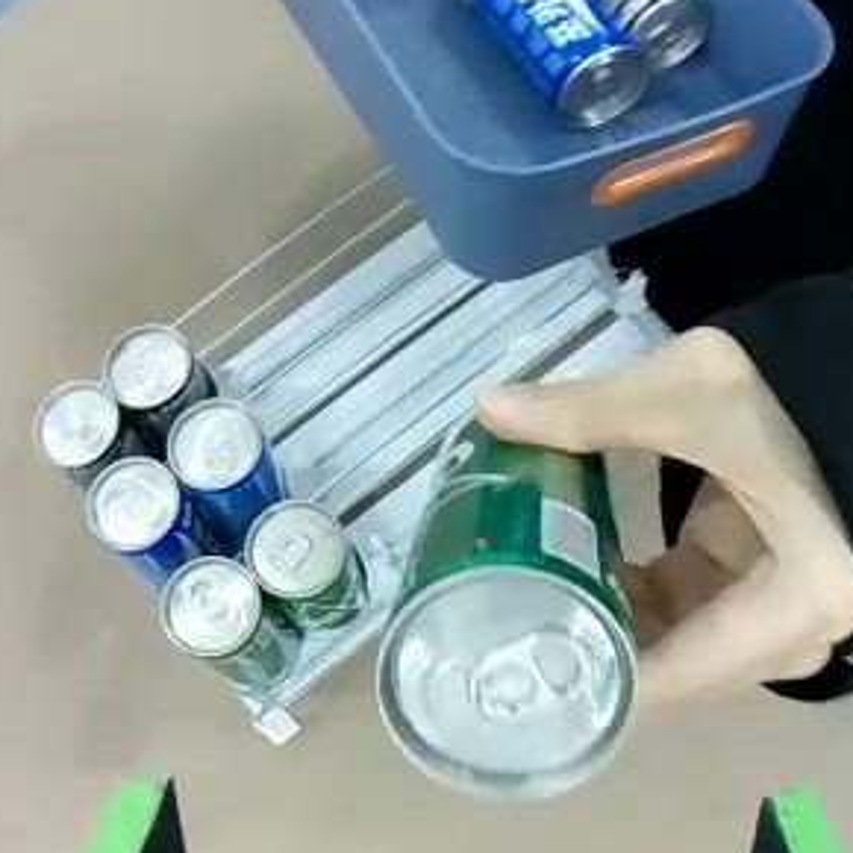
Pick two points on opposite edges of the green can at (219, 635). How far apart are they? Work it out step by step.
Actual span ≈ 4.5 cm
Edge pixels: (198, 657), (260, 595)
Apparent span = √((260 − 198)² + (657 − 595)²) = 88 px
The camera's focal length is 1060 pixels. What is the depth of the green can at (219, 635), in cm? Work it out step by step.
Distance from the camera = focal length × actual span / apparent span = 1060 × 4.5 / 88 = 54.2 cm
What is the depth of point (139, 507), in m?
0.545
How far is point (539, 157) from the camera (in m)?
0.480
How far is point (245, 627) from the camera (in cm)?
52.7
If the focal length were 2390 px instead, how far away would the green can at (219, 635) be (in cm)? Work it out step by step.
Distance from the camera = focal length × actual span / apparent span = 2390 × 4.5 / 88 = 122.2 cm
